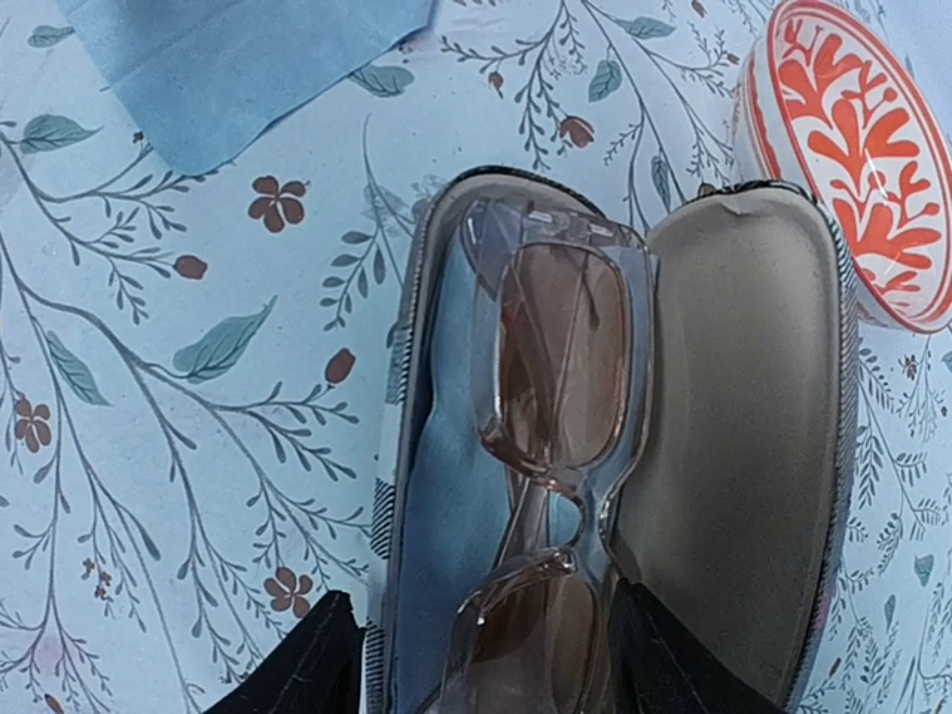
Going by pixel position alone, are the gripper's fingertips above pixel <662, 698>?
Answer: yes
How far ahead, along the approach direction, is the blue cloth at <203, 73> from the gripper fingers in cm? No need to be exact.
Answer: 8
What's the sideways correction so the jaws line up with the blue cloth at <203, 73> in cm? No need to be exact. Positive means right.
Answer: -8
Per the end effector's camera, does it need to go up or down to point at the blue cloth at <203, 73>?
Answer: up
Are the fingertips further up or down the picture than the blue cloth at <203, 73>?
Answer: down
